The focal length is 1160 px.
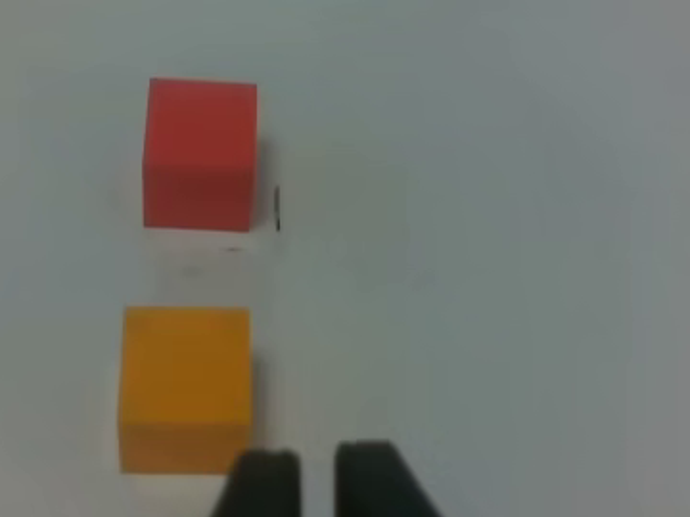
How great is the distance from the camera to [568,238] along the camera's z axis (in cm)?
45.5

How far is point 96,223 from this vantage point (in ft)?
1.42

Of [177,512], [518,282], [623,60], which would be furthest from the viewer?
[623,60]

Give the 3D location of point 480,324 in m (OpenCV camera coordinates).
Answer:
(0.048, 0.024, 0.426)

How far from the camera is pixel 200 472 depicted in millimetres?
376

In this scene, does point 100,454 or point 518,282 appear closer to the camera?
point 100,454

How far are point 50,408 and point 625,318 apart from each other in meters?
0.21

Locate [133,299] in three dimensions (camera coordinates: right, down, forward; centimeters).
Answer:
(-7.5, 1.5, 41.3)

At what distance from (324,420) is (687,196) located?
181 mm

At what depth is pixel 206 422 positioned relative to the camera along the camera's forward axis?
0.35m

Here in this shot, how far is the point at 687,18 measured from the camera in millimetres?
539

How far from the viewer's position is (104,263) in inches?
16.57

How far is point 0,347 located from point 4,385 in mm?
15

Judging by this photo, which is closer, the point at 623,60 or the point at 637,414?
the point at 637,414

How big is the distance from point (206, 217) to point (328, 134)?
71mm

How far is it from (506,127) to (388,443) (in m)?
0.16

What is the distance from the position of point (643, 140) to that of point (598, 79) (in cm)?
3.6

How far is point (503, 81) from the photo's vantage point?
502mm

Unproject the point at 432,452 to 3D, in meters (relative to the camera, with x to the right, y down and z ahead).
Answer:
(0.029, 0.064, 0.393)

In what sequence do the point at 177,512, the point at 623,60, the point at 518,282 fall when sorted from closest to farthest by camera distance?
the point at 177,512, the point at 518,282, the point at 623,60

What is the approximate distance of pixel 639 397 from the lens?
417mm

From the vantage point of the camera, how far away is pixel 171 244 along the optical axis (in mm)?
430

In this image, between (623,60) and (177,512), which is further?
(623,60)
